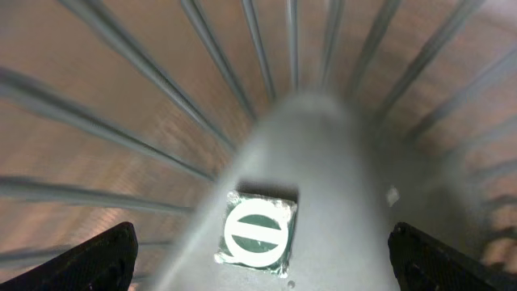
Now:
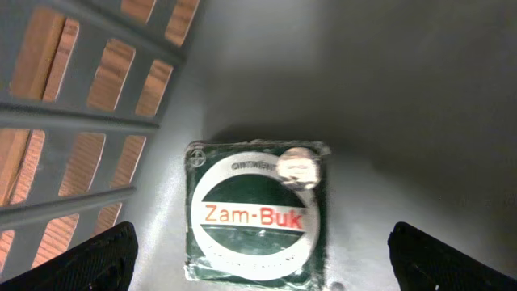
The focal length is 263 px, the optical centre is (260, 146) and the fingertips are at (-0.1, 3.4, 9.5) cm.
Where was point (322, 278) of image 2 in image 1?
[285, 268]
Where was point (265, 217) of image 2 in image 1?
[264, 230]
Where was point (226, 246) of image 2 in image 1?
[241, 246]
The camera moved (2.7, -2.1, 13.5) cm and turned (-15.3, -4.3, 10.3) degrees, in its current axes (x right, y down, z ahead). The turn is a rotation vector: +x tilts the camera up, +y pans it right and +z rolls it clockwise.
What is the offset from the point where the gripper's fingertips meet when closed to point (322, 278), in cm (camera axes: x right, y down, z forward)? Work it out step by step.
Match in image 1: (285, 268)
Lens distortion: small
Corrected for the turn = (285, 268) rotated by (15.3, 4.3, -10.3) degrees = (316, 184)
Disparity in y = 184 − 278 = -94 px
Pixels from centre = 184 − 146 = 38 px
Depth = (focal length × move down − pixels from centre × move ahead) / disparity = (263 × (-2.1) − 38 × 13.5) / (-94) = (-552.3 − 513) / (-94) = -1065.3 / (-94) = 11.3 cm
Right of the camera = (x − centre x) × depth / focal length = (322 − 260) × 11.3 / 263 = 2.7 cm
Down from the camera = (y − centre y) × depth / focal length = (278 − 146) × 11.3 / 263 = 5.7 cm
From the fingertips = (right, down, depth) − fingertips = (2.7, 5.7, 11.3) − (-0.1, 3.4, 9.5) = (2.8, 2.3, 1.8) cm
Between the fingers? no
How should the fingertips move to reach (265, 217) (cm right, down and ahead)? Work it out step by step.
Match in image 1: (264, 230)
Lens distortion: small
Corrected for the turn = (264, 230) rotated by (15.3, 4.3, -10.3) degrees = (291, 154)
Disparity in y = 154 − 217 = -63 px
Pixels from centre = 154 − 146 = 8 px
Depth = (focal length × move down − pixels from centre × move ahead) / disparity = (263 × (-2.1) − 8 × 13.5) / (-63) = (-552.3 − 108) / (-63) = -660.3 / (-63) = 10.5 cm
Right of the camera = (x − centre x) × depth / focal length = (265 − 260) × 10.5 / 263 = 0.2 cm
Down from the camera = (y − centre y) × depth / focal length = (217 − 146) × 10.5 / 263 = 2.8 cm
From the fingertips = (right, down, depth) − fingertips = (0.2, 2.8, 10.5) − (-0.1, 3.4, 9.5) = (0.3, -0.6, 1.0) cm
Between the fingers? maybe
